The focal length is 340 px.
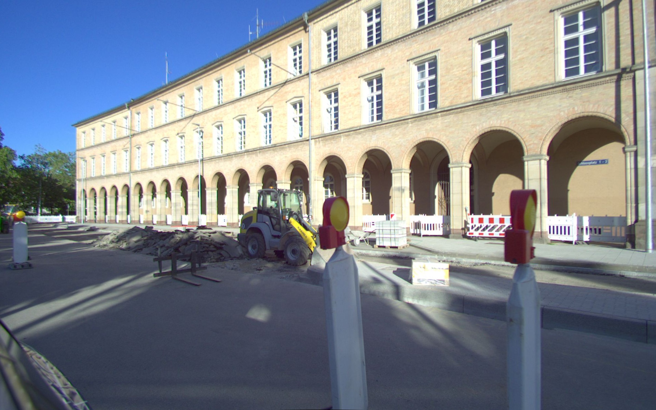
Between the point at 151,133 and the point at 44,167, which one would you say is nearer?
the point at 151,133

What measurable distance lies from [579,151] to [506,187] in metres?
3.27

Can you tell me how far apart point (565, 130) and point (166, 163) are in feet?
109

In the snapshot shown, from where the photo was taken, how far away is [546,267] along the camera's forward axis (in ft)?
31.2

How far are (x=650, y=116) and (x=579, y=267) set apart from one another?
5.60 metres

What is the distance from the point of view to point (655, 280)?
7.72 metres

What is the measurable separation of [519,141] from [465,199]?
14.3ft

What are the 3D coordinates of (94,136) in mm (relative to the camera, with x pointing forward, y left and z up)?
(45475, 30426, 8775)

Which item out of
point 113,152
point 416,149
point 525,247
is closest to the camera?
point 525,247

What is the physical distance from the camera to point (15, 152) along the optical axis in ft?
173

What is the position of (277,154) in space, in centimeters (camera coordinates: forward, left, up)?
(2392, 321, 338)

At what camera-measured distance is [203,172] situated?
98.8ft

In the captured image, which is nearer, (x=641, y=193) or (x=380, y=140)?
(x=641, y=193)

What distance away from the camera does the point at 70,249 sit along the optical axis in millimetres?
14755

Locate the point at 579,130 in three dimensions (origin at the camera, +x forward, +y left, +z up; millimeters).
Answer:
(14912, -11237, 3138)

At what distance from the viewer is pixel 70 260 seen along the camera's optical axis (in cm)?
1090

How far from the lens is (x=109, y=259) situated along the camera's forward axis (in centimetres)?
1121

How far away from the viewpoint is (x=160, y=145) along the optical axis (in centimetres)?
3513

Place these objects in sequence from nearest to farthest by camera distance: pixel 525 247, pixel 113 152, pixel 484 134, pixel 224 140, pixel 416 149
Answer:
1. pixel 525 247
2. pixel 484 134
3. pixel 416 149
4. pixel 224 140
5. pixel 113 152

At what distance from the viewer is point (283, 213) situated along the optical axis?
11073 mm

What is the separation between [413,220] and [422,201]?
254 centimetres

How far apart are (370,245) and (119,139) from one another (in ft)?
127

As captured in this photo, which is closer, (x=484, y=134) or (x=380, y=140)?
(x=484, y=134)
